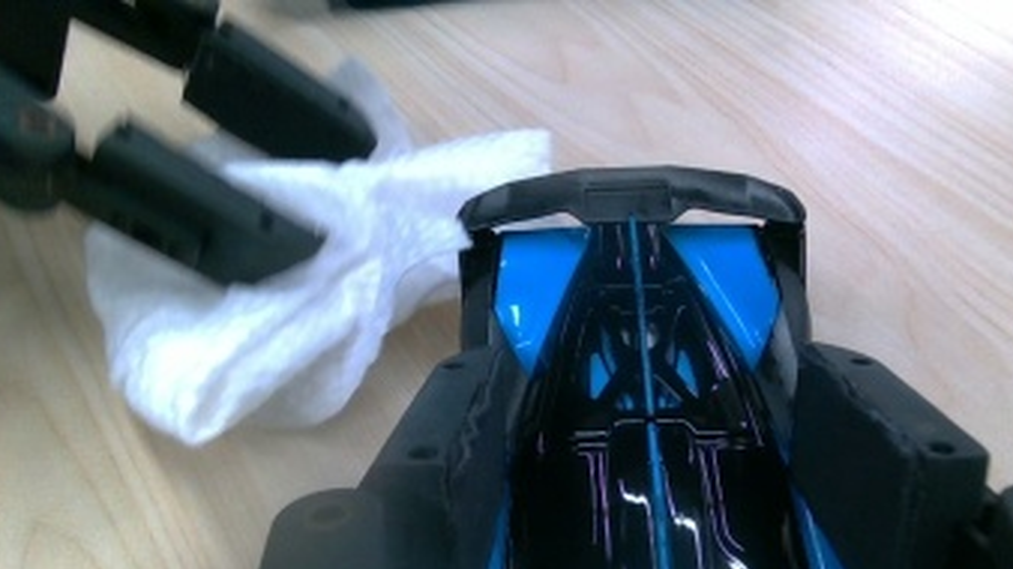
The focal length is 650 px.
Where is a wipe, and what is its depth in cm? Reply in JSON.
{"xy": [238, 351], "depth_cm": 12.5}
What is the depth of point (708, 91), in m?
0.201
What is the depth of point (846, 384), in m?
0.078
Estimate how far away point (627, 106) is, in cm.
19.7
